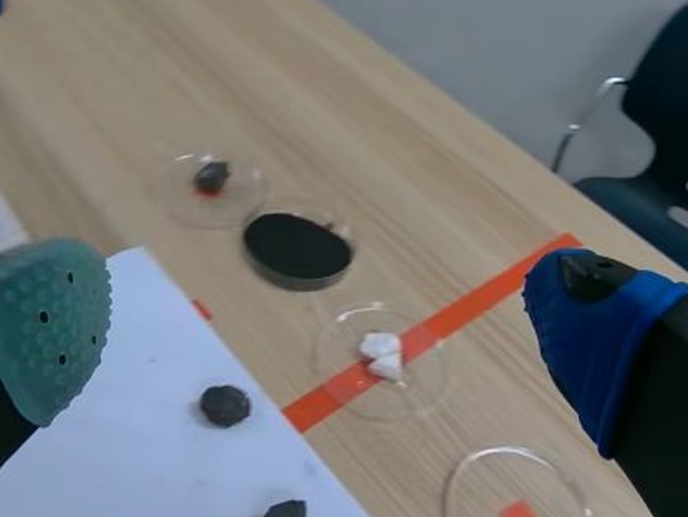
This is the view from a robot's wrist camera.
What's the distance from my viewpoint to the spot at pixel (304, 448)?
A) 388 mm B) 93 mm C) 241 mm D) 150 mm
A
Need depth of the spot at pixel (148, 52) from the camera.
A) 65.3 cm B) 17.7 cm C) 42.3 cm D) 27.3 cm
A
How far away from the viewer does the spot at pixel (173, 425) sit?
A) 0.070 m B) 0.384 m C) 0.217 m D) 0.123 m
B
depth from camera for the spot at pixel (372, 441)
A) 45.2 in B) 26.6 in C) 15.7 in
C
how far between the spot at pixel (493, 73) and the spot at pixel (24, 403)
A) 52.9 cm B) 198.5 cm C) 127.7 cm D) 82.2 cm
C
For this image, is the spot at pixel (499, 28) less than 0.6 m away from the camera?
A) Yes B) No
B
